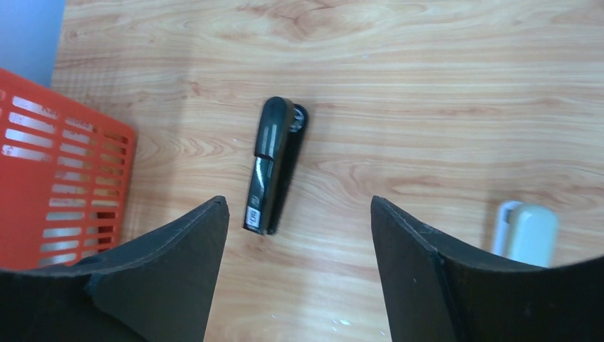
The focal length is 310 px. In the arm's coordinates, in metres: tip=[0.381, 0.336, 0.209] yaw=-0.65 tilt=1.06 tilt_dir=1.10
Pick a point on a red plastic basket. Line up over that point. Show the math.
Red plastic basket: pixel (68, 146)
Going straight down, the gripper lands at: (351, 212)
Offset right in the image ≈ -0.286 m
Offset up in the image ≈ 0.071 m
Image right, in the arm's axes = (cos(yaw), sin(yaw)) = (cos(-0.65), sin(-0.65)) = (0.796, -0.605)
Image up, in the arm's axes = (-sin(yaw), cos(yaw)) = (0.605, 0.796)
Move = offset right * image right + offset up * image up = -0.286 * (0.796, -0.605) + 0.071 * (0.605, 0.796) = (-0.185, 0.230) m
Goal = tip + move = (0.381, 0.336) + (-0.185, 0.230) = (0.196, 0.566) m
Distance to move = sqrt((-0.185)^2 + 0.230^2) = 0.295 m
Already lined up (within 0.02 m)? 0.295 >= 0.02, so no
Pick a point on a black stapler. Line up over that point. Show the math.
Black stapler: pixel (283, 119)
Going straight down, the gripper lands at: (351, 212)
Offset right in the image ≈ -0.055 m
Offset up in the image ≈ 0.091 m
Image right, in the arm's axes = (cos(yaw), sin(yaw)) = (cos(-0.65), sin(-0.65)) = (0.796, -0.605)
Image up, in the arm's axes = (-sin(yaw), cos(yaw)) = (0.605, 0.796)
Move = offset right * image right + offset up * image up = -0.055 * (0.796, -0.605) + 0.091 * (0.605, 0.796) = (0.011, 0.106) m
Goal = tip + move = (0.381, 0.336) + (0.011, 0.106) = (0.392, 0.442) m
Distance to move = sqrt(0.011^2 + 0.106^2) = 0.107 m
Already lined up (within 0.02 m)? 0.107 >= 0.02, so no
